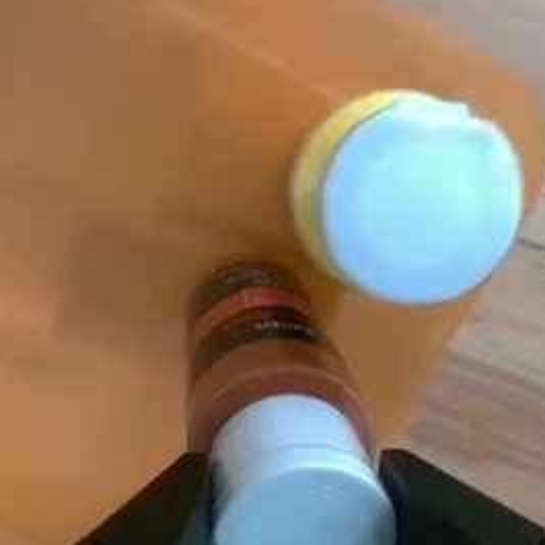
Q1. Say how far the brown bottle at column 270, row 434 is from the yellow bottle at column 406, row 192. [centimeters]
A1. 4.2 centimeters

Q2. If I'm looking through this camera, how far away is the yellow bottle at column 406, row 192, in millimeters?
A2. 89 millimeters

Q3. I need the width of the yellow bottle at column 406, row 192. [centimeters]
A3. 2.7 centimeters

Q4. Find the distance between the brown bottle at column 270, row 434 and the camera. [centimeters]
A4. 10.7 centimeters

